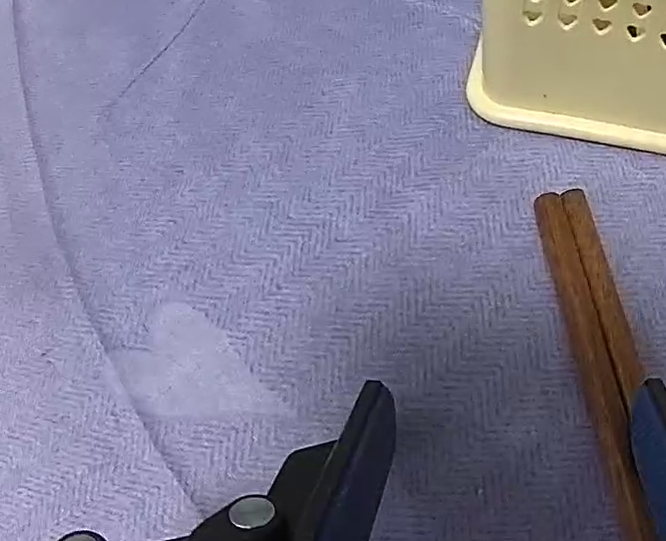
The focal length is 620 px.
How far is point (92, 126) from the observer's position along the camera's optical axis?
0.635 feet

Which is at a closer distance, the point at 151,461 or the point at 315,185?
the point at 151,461

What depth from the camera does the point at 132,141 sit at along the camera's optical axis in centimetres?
18.7

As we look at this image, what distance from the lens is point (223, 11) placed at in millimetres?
215

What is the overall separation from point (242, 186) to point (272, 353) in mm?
51

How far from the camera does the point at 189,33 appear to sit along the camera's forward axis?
0.21 metres

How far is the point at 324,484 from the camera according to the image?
8.8cm

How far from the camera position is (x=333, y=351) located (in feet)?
0.46

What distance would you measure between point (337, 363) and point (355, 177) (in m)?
0.05

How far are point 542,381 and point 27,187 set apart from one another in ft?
0.55

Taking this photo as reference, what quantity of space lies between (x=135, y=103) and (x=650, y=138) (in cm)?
16.4

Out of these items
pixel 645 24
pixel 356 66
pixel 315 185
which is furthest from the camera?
pixel 356 66

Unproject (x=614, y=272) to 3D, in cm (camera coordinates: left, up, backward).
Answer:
(-6.9, -0.1, -14.0)

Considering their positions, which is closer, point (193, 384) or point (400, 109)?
point (193, 384)

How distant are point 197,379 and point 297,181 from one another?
0.06 metres

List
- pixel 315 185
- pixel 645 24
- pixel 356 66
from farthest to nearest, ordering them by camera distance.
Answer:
pixel 356 66, pixel 315 185, pixel 645 24

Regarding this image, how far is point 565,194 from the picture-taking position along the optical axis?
0.15 m

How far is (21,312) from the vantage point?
6.33 inches

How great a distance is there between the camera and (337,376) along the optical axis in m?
0.14

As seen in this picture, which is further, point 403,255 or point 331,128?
point 331,128

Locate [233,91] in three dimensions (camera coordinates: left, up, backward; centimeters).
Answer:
(3.4, 5.6, -19.1)

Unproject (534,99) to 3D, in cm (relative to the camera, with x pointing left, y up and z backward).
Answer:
(-5.5, 4.8, -16.1)

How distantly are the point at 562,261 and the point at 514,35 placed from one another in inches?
2.36
